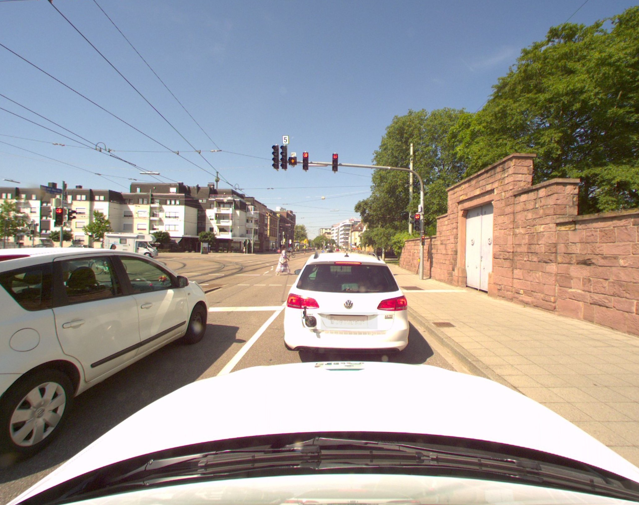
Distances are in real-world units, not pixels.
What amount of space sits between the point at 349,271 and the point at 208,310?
2.88 metres

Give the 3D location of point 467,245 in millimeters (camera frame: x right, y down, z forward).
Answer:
(5591, -269, 11113)

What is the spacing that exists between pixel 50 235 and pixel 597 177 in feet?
260

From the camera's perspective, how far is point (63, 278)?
2.80 meters

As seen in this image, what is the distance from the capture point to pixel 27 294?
97.1 inches

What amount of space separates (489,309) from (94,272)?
7222 millimetres

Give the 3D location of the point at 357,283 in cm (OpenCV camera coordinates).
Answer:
(48, 38, 374)

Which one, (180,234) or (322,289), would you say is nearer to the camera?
(322,289)

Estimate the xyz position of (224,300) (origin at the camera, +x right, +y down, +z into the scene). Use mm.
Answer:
(-2700, 1346, 8916)

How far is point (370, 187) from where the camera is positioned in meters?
28.7

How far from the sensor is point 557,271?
6172 millimetres

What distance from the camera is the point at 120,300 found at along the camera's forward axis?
331 centimetres

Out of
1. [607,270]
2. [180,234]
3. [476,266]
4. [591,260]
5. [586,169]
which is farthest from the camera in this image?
[180,234]

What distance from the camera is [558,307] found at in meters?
6.14

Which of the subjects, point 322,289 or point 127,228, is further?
point 127,228

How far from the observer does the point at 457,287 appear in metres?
11.0

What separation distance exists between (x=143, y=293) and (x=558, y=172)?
573 inches

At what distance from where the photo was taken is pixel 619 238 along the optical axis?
475cm

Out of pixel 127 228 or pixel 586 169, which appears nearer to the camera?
pixel 586 169

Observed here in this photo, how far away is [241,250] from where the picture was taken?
74.1 meters

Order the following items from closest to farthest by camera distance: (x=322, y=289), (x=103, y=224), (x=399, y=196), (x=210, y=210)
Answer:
(x=322, y=289) < (x=399, y=196) < (x=103, y=224) < (x=210, y=210)

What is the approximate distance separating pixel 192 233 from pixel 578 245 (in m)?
73.6

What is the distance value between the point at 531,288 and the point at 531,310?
26.4 inches
